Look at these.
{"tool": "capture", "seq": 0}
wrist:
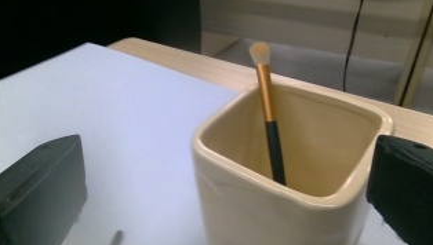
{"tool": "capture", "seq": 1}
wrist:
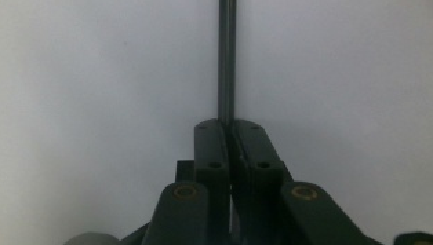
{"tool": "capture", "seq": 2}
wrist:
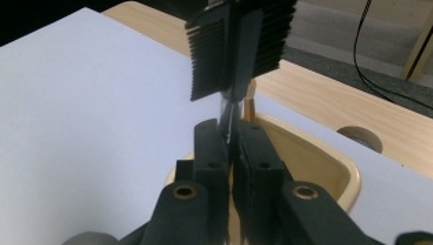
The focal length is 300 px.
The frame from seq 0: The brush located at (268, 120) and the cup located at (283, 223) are 7 centimeters apart.
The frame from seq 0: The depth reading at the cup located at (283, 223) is 13 centimeters.
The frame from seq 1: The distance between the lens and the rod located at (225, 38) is 10 centimeters.
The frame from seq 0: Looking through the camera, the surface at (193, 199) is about 26 centimeters away.
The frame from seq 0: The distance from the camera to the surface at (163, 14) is 117 centimeters.
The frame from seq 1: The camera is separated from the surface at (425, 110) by 10 centimeters.
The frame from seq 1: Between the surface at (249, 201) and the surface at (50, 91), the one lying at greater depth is the surface at (50, 91).
